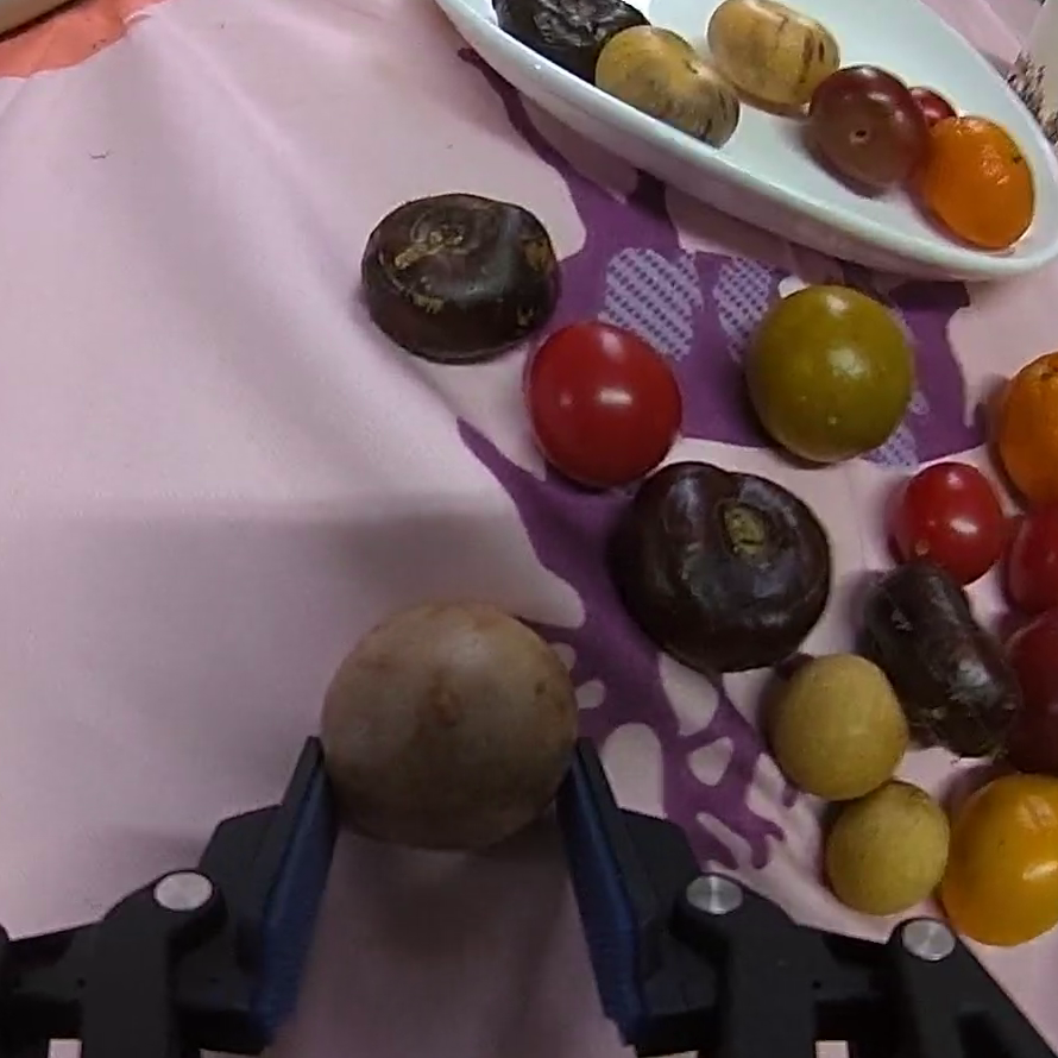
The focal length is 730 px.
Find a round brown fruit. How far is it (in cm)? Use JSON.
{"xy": [447, 722], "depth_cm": 10.4}
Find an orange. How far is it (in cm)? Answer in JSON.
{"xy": [975, 181], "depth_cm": 15.8}
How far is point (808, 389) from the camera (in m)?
0.134
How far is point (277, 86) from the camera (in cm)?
18.0
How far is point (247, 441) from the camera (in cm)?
14.3
